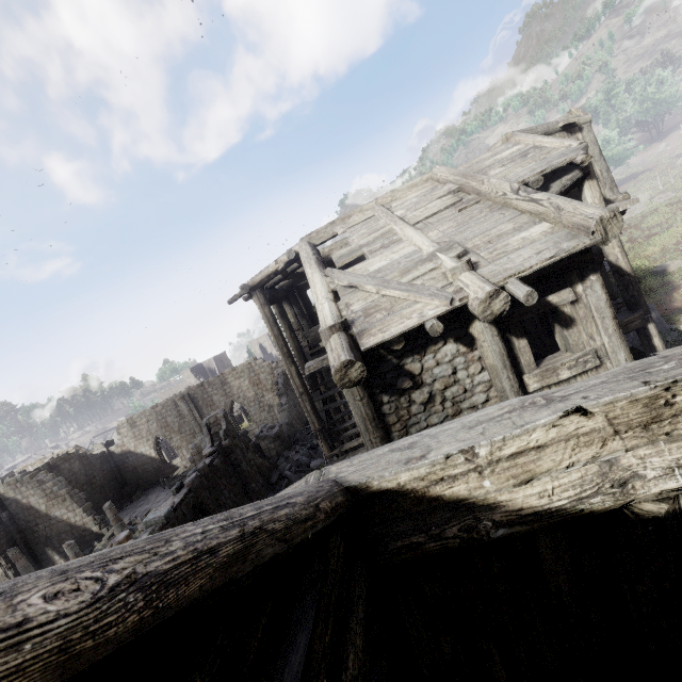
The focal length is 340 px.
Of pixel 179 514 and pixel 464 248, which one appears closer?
pixel 464 248

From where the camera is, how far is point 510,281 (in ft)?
18.2

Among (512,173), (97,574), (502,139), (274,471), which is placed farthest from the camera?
(274,471)

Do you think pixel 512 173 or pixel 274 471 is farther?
pixel 274 471

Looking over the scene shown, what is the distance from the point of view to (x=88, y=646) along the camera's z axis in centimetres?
80

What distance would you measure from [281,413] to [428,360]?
22707mm

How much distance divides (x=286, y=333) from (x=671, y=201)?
32.8m

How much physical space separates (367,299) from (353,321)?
644 mm

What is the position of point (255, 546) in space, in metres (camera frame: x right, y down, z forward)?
(-0.36, 0.85, 1.41)

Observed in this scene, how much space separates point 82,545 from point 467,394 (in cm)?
3003

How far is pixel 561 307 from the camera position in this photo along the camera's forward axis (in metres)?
6.27

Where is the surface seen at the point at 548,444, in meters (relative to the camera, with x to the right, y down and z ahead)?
(1.32, 0.66, 2.17)

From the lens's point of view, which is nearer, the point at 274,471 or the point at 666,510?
the point at 666,510

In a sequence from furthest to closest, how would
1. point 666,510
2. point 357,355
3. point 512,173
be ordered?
1. point 512,173
2. point 357,355
3. point 666,510

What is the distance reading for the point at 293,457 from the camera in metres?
20.6

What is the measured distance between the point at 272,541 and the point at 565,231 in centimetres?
667

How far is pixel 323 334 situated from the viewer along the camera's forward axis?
6.22m

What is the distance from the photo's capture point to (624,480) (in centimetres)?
210

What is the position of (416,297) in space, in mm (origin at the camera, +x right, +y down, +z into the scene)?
(1337, -768, 6066)

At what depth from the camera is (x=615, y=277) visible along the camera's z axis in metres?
8.83

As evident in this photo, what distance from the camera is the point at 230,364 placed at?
2534 inches

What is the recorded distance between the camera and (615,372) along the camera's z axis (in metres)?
2.29

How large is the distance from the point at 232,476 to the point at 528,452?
1603 cm
